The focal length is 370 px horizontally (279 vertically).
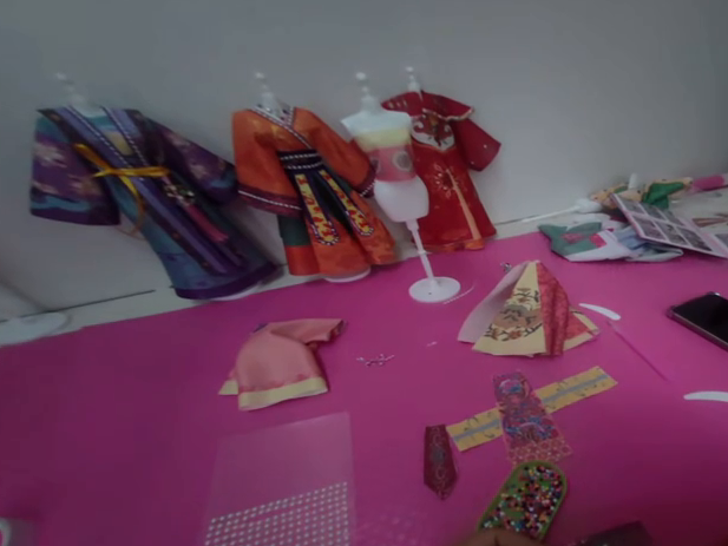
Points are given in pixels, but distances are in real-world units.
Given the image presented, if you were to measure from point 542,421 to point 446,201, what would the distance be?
1.278 feet

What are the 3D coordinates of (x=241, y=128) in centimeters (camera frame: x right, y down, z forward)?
(-9.4, -16.6, 43.9)

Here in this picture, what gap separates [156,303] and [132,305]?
33 mm

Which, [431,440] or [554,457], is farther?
[431,440]

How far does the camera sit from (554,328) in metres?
0.325

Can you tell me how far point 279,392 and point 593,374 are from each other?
0.275 m

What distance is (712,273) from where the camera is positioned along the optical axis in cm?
36.2

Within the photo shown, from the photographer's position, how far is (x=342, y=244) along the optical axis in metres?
0.501

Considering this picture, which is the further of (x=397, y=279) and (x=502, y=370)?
(x=397, y=279)

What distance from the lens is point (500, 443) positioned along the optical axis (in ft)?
0.797

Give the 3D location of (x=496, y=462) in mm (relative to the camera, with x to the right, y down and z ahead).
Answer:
(84, 179, 229)

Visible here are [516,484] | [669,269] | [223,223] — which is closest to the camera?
[516,484]

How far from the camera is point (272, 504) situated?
263 mm

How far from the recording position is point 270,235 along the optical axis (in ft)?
1.891

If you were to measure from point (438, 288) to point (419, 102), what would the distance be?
27.6cm

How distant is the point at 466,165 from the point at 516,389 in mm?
400

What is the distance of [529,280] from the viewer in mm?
387

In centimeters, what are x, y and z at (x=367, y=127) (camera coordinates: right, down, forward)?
(0.9, -14.8, 34.2)

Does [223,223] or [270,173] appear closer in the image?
[270,173]

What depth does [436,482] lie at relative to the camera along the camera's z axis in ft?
0.764

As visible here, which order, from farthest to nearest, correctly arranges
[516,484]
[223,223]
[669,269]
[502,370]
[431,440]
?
[223,223]
[669,269]
[502,370]
[431,440]
[516,484]

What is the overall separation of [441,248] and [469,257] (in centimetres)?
4.6

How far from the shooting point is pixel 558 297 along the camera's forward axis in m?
0.358
